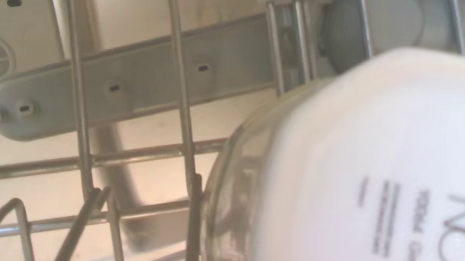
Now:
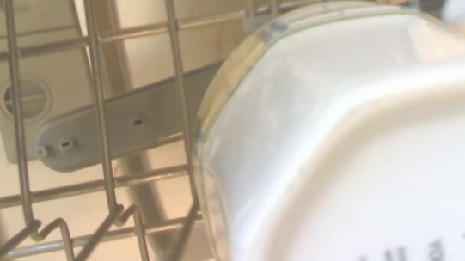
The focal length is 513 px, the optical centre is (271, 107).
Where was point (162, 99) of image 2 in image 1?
[146, 62]
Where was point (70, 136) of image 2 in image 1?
[30, 99]
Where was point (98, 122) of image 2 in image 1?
[67, 85]
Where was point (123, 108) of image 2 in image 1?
[98, 70]
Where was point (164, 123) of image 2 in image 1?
[146, 90]
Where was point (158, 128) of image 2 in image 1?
[139, 96]
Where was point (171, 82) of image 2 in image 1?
[157, 44]
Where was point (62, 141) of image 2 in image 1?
[20, 104]
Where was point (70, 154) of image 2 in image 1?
[30, 120]
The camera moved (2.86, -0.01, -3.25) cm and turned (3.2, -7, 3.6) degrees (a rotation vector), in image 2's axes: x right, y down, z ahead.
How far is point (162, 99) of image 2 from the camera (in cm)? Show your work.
Match in image 1: (146, 62)
Lens distortion: small
With the camera's turn undone = (146, 62) rotated by (-3.2, 7, -3.6) degrees = (209, 97)
Shift in x = 209 - 162 = 47 px
Pixels from centre = 209 - 271 = -62 px
Depth = (focal length * move right - pixels from centre * move ahead) / shift = (513 * 2.86 - (-62) * (-3.25)) / 47 = (1467.18 - 201.5) / 47 = 1265.68 / 47 = 26.9 cm
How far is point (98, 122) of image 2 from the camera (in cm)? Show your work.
Match in image 1: (67, 85)
Lens distortion: small
With the camera's turn undone = (67, 85) rotated by (-3.2, 7, -3.6) degrees = (137, 124)
Shift in x = 137 - 98 = 39 px
Pixels from centre = 137 - 271 = -134 px
Depth = (focal length * move right - pixels from centre * move ahead) / shift = (513 * 2.86 - (-134) * (-3.25)) / 39 = (1467.18 - 435.5) / 39 = 1031.68 / 39 = 26.5 cm
